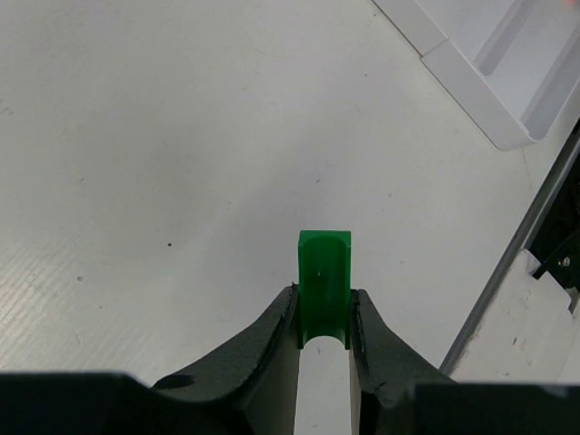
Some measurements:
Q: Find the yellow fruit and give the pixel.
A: I can't answer that: there isn't a yellow fruit in the photo.
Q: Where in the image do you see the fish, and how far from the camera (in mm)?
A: The camera can't see the fish from here.
